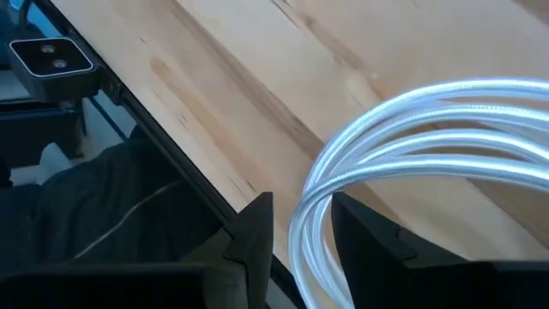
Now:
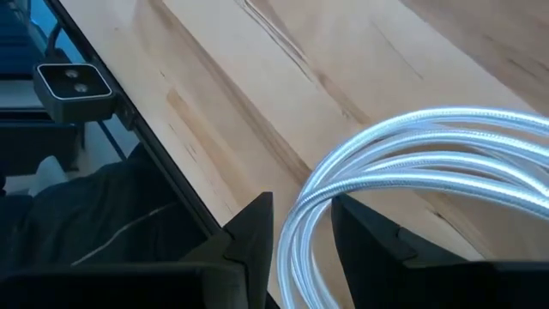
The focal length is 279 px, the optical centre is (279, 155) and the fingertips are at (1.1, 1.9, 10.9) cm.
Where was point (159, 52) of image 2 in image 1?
[136, 16]
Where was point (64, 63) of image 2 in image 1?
[38, 38]
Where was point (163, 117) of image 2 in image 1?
[150, 87]
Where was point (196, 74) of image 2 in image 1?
[176, 35]
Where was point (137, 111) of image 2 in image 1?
[123, 83]
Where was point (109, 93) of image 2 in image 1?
[90, 66]
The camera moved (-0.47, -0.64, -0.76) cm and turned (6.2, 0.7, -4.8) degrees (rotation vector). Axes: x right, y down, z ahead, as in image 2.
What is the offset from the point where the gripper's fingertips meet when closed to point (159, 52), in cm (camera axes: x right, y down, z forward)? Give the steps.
In image 1: (136, 16)
Lens distortion: small
Without the rotation = (136, 16) rotated by (-6.2, -0.7, 4.8) degrees = (149, 40)
Parallax in y = 40 - 52 = -12 px
Pixels from centre = 40 - 155 = -115 px
Depth = (focal length * move down - pixels from centre * move ahead) / parallax = (279 * (-0.64) - (-115) * (-0.76)) / (-12) = (-178.56 - 87.4) / (-12) = -265.96 / (-12) = 22.2 cm
Right of the camera: about -9.7 cm
Down from the camera: about -8.2 cm
From the fingertips = (right, down, depth) - fingertips = (-9.7, -8.2, 22.2) - (1.1, 1.9, 10.9) = (-10.8, -10.1, 11.3) cm
If I closed now, would that point be between the fingertips? no
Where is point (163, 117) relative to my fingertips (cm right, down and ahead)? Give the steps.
In image 1: (150, 87)
Lens distortion: small
Without the rotation = (150, 87) rotated by (-6.2, -0.7, 4.8) degrees = (154, 108)
Parallax in x = 154 - 163 = -9 px, too small to triangulate
Estimated depth: about 23.0 cm
Right of the camera: about -9.7 cm
Down from the camera: about -3.2 cm
From the fingertips = (right, down, depth) - fingertips = (-9.7, -3.2, 23.0) - (1.1, 1.9, 10.9) = (-10.8, -5.1, 12.1) cm
If I closed now, would that point be between the fingertips? no
